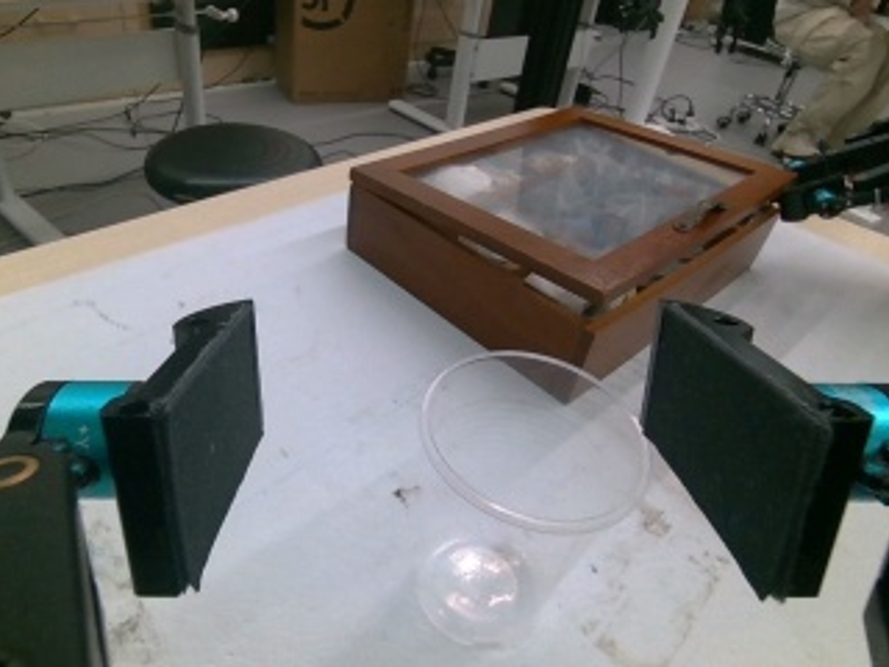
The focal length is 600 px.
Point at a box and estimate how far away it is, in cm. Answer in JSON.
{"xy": [340, 59], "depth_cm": 255.0}
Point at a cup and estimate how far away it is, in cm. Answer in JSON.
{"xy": [537, 451], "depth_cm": 22.1}
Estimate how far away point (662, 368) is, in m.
0.104
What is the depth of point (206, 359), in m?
0.082
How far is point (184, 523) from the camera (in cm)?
7.4
